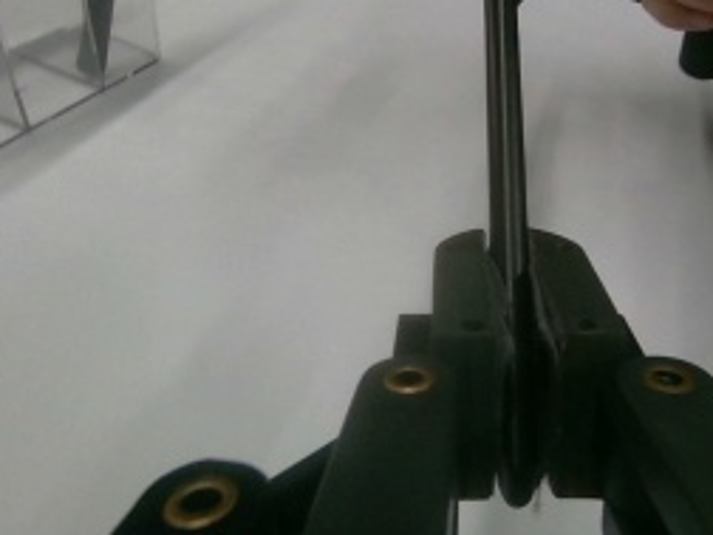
1. Do you think the spot at pixel column 179, row 307 or the spot at pixel column 708, row 46 is closer to the camera?
The spot at pixel column 179, row 307 is nearer.
2. Is it the spot at pixel column 406, row 250 or the spot at pixel column 114, row 468 that's closer to the camera?
It's the spot at pixel column 114, row 468.
3. How far is the spot at pixel column 202, row 281 from me, looking through this camera? (in inches)
Approximately 9.0 inches.
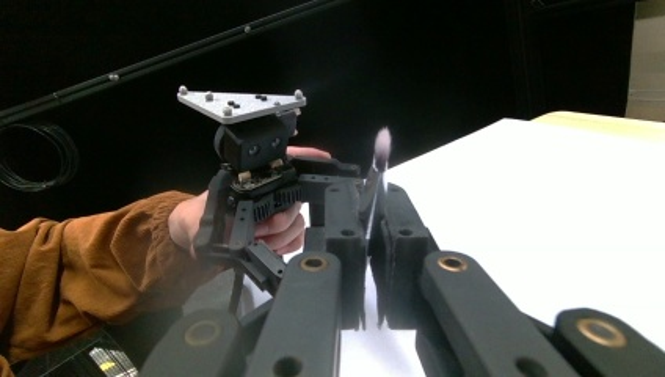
4. Do you think the spot at pixel column 560, row 150 or the spot at pixel column 27, row 134 is closer to the camera?
The spot at pixel column 560, row 150 is nearer.
5. Is it the spot at pixel column 80, row 332 or the spot at pixel column 629, row 117 that's closer to the camera?
It's the spot at pixel column 80, row 332.
6. How far is the spot at pixel column 127, row 146 from me, looking through this camera? (in inches)
Approximately 45.6 inches.
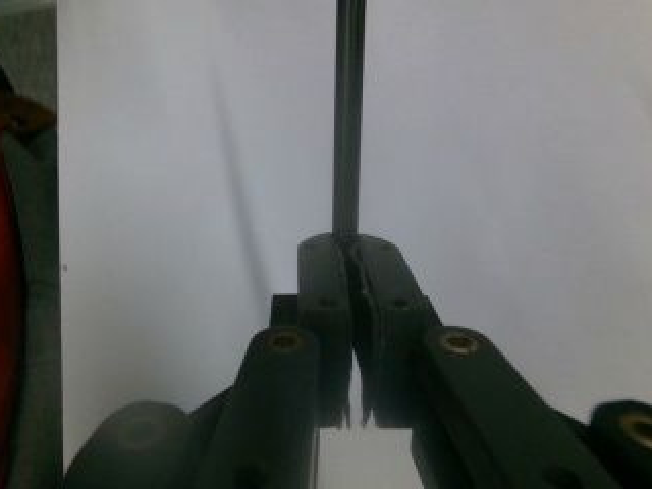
7. Do you think the spot at pixel column 439, row 129 or the spot at pixel column 408, row 410 is closer to the camera?
The spot at pixel column 408, row 410 is nearer.
8. Is it the spot at pixel column 212, row 379 or the spot at pixel column 432, row 141 that's closer to the camera?
It's the spot at pixel column 212, row 379.
9. How far is the spot at pixel column 526, row 237 from me, looking through this camera? (in inches)
Approximately 8.3 inches.
